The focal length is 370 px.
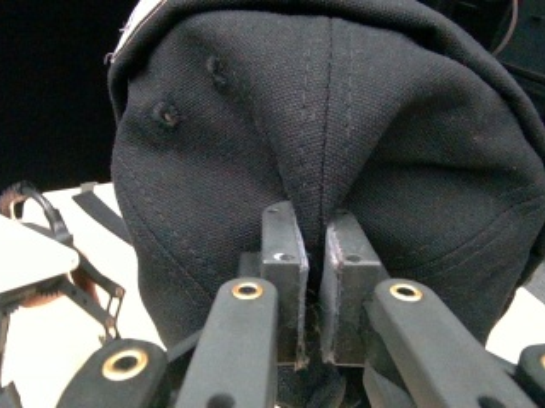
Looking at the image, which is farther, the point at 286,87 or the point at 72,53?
the point at 72,53

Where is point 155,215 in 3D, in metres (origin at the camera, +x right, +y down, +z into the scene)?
(-0.039, 0.004, 0.124)

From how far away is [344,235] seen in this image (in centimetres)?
8.8

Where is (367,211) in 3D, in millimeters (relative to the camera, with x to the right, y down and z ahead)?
(28, 2, 111)

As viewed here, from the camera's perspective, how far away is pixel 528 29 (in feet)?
4.919

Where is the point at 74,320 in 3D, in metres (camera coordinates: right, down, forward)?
(-0.214, 0.126, 0.393)

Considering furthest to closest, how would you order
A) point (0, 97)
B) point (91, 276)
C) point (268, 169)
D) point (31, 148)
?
point (31, 148) > point (0, 97) > point (91, 276) > point (268, 169)

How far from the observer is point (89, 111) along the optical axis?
1099 mm

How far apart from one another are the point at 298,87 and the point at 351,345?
2.46 inches

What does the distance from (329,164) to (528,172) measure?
2.64 inches

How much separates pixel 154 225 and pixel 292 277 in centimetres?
6.3

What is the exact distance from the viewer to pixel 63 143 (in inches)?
44.12

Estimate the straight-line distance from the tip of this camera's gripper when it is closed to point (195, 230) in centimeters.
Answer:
3.2

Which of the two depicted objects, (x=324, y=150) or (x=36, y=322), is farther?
(x=36, y=322)

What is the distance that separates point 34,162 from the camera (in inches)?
43.84

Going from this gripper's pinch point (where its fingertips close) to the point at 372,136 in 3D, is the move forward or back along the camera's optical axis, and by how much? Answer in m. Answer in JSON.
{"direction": "back", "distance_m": 0.020}

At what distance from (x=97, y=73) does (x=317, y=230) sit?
3.781ft

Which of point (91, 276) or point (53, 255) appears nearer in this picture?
point (53, 255)

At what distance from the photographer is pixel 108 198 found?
1.878 feet

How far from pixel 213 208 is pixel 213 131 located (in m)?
0.025

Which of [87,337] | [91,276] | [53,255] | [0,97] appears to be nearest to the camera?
[53,255]

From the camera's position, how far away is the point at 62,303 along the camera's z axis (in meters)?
0.409

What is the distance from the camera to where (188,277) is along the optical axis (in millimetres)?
116

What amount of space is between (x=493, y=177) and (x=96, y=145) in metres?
1.239

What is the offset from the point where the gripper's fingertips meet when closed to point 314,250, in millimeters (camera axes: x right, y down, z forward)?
(3, 5, -19)

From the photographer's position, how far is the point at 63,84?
102.5 cm

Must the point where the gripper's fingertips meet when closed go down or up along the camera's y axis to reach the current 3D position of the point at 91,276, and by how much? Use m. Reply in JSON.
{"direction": "down", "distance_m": 0.048}
